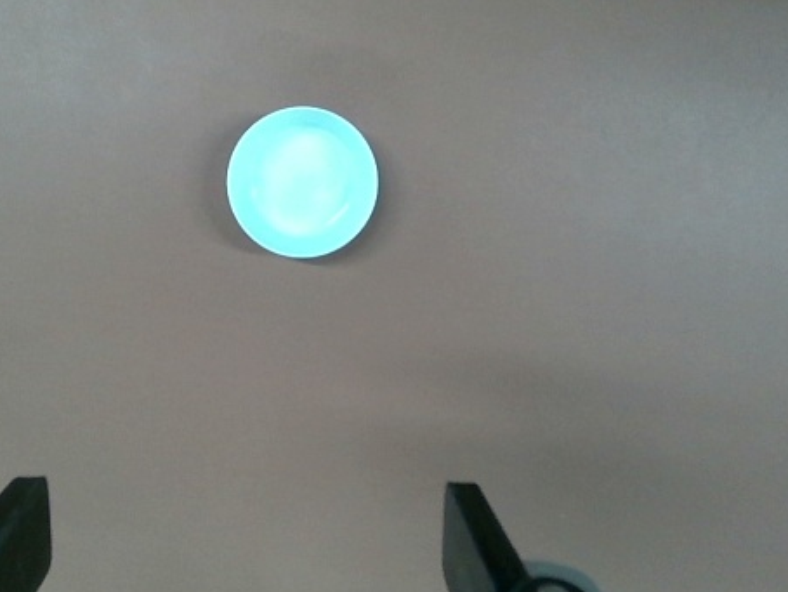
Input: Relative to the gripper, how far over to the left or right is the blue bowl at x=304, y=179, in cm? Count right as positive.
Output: +2.1
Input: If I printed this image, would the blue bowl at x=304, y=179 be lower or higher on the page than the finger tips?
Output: higher
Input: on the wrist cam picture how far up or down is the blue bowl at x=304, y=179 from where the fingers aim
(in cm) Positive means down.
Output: -7.2
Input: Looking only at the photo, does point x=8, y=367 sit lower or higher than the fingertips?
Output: higher
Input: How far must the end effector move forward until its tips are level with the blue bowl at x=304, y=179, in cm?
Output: 42.0
